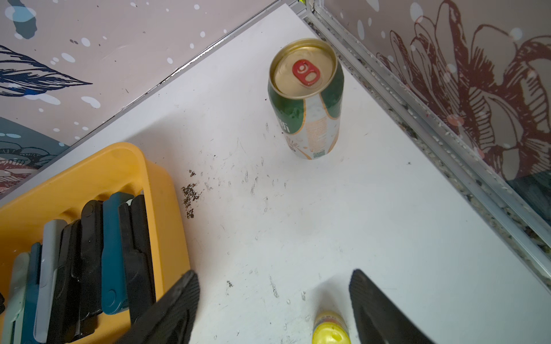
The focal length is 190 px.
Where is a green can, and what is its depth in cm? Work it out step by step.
Location: (307, 98)
Opposite edges: (268, 94), (341, 101)
Size in pixels = √((341 − 268)² + (101 − 94)²) = 73 px
Actual size ≈ 6.1 cm
Distance = focal length × actual size ÷ size in pixels = 190 × 6.1 ÷ 73 = 15.9 cm
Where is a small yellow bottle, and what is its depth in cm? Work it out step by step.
Location: (329, 330)
Opposite edges: (313, 327), (346, 327)
Size in pixels = 346 − 313 = 33 px
Actual size ≈ 2.9 cm
Distance = focal length × actual size ÷ size in pixels = 190 × 2.9 ÷ 33 = 16.7 cm
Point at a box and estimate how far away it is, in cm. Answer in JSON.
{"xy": [89, 169], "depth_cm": 25.3}
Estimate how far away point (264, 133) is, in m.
0.279
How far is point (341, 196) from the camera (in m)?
0.229
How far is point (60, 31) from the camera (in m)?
0.285
